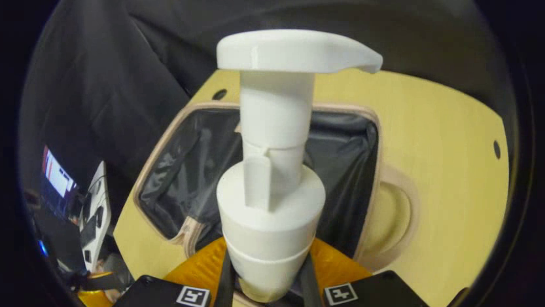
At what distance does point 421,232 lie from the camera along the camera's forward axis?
0.21 meters

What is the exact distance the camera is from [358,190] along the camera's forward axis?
27.3 centimetres

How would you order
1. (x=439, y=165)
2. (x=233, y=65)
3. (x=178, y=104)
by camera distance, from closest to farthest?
(x=233, y=65), (x=439, y=165), (x=178, y=104)

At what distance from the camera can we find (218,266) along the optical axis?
9.6cm

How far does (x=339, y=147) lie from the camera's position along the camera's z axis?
1.098 ft

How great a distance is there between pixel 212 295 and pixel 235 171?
0.229ft

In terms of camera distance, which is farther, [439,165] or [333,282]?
[439,165]

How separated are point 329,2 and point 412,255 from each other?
51.9cm

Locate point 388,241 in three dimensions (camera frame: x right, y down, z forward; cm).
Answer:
(16.1, 13.9, 22.4)

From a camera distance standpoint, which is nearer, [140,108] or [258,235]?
[258,235]

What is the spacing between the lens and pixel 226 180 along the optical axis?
8.8 centimetres

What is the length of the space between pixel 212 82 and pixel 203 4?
10.13 inches

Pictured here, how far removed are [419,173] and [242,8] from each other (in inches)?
18.44

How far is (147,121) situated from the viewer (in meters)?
0.66

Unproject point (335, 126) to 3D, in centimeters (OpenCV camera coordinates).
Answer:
(11.1, -5.3, 34.1)

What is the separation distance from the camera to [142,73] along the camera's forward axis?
17.88 inches

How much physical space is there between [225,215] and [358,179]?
9.99 inches

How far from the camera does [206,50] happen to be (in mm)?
399

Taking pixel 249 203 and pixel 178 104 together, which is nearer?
pixel 249 203

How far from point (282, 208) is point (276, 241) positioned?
1.6cm

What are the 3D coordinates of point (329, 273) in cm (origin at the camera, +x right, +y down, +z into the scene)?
(3.0, 7.2, 8.7)

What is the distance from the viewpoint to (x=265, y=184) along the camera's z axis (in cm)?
6.8

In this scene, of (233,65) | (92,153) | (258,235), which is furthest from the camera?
(92,153)
